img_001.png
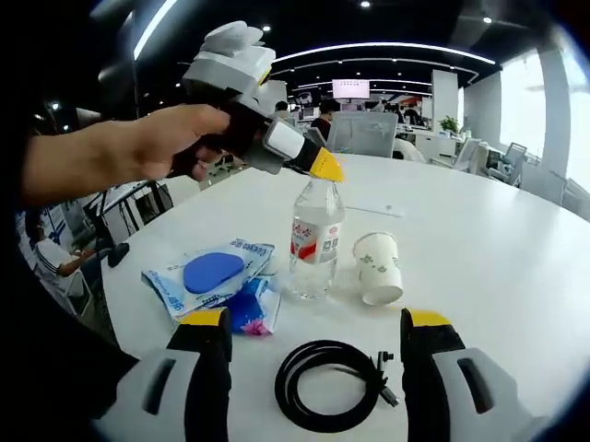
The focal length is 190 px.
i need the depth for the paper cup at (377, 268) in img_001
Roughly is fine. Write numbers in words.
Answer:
Twenty-three centimetres
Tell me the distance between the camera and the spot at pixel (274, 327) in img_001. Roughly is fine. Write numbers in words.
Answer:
Twenty-three centimetres
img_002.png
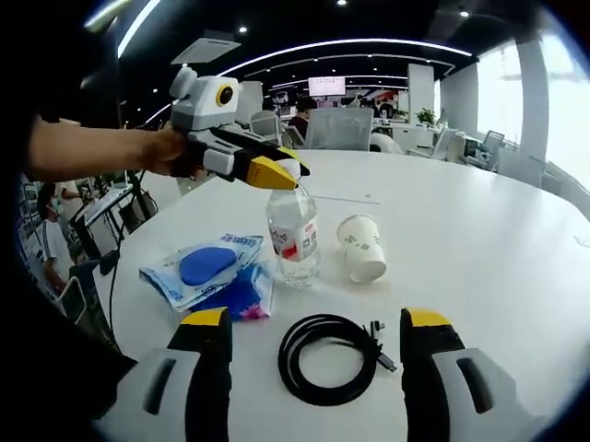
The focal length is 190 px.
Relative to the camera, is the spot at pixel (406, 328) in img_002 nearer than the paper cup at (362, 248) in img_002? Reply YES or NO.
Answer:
YES
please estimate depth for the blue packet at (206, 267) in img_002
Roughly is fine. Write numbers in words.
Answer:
Twenty-six centimetres
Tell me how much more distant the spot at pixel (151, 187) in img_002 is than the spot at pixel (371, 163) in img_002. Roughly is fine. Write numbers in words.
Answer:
Seventy-four centimetres
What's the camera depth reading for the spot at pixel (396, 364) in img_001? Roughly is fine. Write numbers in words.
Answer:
Seventeen centimetres
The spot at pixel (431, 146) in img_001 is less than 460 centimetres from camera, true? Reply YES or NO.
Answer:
YES
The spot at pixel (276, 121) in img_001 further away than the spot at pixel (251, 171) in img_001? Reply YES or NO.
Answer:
NO
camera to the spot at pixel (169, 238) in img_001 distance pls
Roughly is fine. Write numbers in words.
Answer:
Forty-four centimetres
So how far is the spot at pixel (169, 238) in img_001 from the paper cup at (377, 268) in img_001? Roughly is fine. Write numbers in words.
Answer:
Fifty-two centimetres
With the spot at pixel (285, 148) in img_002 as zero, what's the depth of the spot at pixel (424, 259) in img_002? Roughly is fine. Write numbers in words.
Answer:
Seven centimetres
